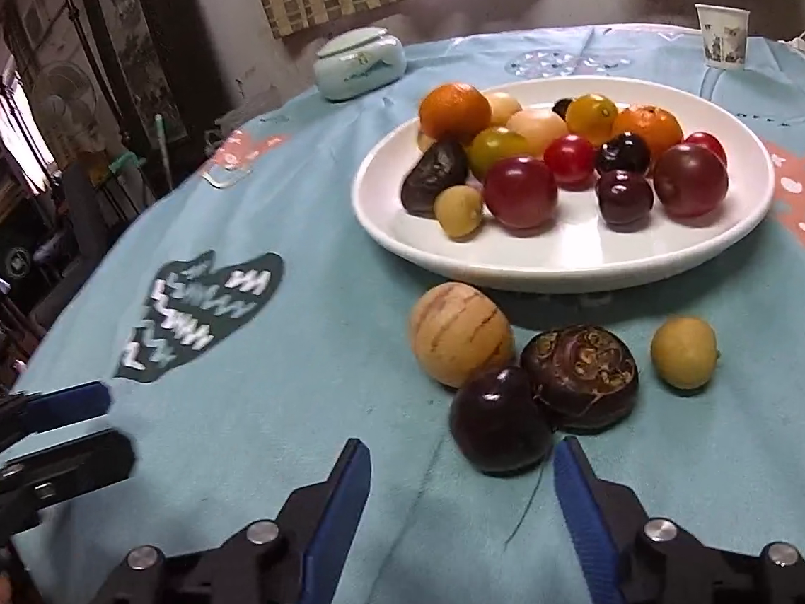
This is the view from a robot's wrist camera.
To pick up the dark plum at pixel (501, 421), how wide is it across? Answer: about 2.9 centimeters
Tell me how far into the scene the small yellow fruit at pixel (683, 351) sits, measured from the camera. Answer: about 14.1 centimeters
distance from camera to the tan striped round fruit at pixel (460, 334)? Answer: about 15.1 centimeters
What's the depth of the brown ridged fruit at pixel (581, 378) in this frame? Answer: about 14.2 centimeters
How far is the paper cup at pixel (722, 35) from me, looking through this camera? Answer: about 35.6 centimeters
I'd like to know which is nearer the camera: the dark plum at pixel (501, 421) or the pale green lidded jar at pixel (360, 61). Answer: the dark plum
